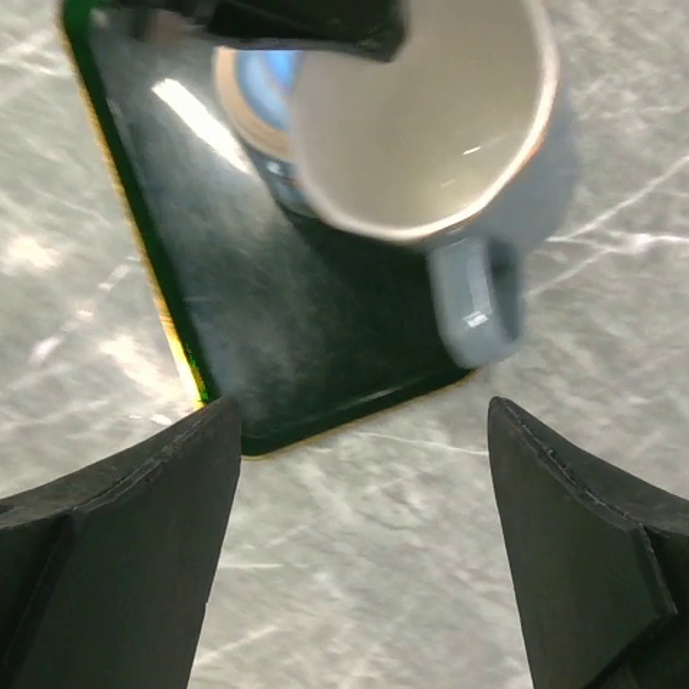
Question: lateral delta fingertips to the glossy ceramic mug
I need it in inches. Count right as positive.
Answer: +0.5

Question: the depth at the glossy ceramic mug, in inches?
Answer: 7.2

